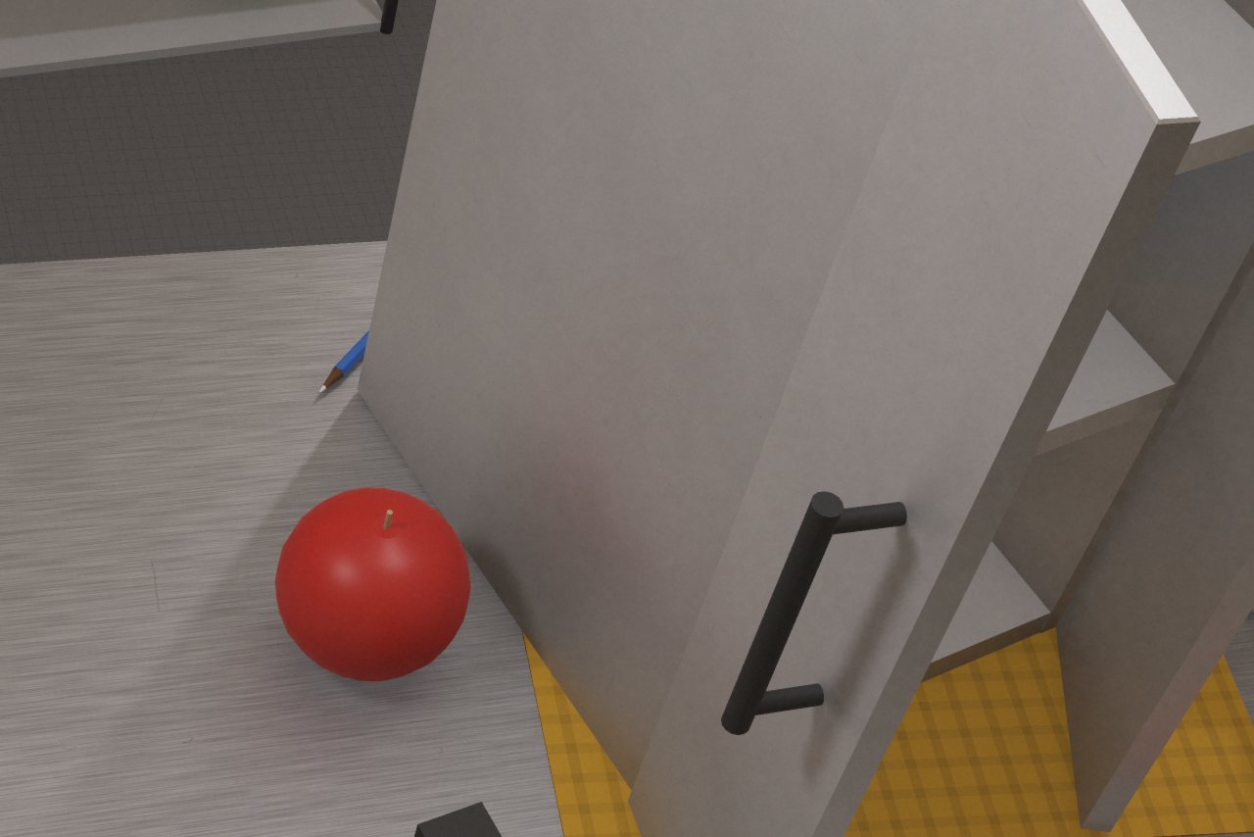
Prompt: the camera and point [380, 214] less than 4500 mm apart? True or false?
Response: True

Prompt: What's the depth of point [1048, 487] in this frame in mm? Leave out the unit.
Response: 1192

Prompt: What depth does the camera see point [504, 449] at in mm? Leave out the unit.
Response: 1127

Prompt: Estimate depth: point [519, 250]. Answer in mm. Leave out the unit.
Response: 1065

